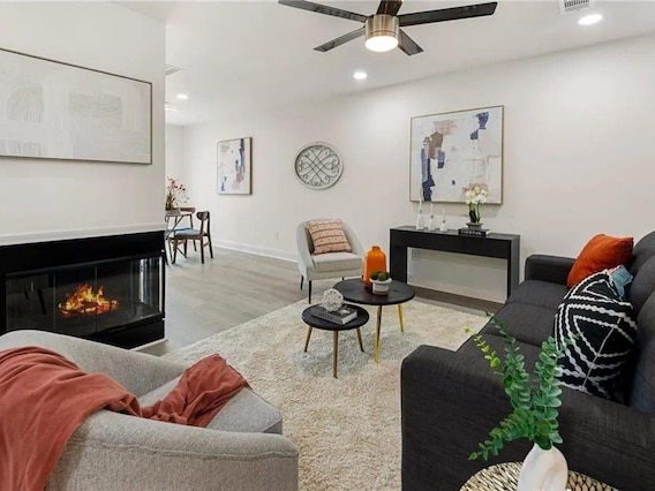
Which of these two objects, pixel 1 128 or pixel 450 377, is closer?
pixel 450 377

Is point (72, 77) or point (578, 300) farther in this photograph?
point (72, 77)

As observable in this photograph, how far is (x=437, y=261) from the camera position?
4777 millimetres

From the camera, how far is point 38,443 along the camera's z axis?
74 cm

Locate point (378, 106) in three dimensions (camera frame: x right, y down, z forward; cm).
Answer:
(68, -183, 521)

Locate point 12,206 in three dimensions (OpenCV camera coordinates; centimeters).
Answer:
(-192, -24, 242)

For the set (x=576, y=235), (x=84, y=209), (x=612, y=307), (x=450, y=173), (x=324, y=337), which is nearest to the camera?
(x=612, y=307)

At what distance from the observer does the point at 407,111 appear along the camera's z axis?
490cm

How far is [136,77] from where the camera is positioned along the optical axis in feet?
9.72

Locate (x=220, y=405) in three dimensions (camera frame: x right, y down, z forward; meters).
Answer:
(-0.38, 0.56, 1.40)

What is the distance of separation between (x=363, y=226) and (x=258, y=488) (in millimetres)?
4699

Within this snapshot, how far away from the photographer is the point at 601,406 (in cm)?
109

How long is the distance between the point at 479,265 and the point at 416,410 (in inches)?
133

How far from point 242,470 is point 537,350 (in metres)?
1.52

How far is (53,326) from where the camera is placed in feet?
8.84

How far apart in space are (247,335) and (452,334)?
1721mm

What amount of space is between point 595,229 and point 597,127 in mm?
949

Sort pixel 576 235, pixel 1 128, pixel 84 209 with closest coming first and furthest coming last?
1. pixel 1 128
2. pixel 84 209
3. pixel 576 235

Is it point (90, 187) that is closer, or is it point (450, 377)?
point (450, 377)

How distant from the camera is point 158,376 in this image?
1605 millimetres

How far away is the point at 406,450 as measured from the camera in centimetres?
143

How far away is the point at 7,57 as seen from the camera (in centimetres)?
235

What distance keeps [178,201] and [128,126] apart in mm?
5808
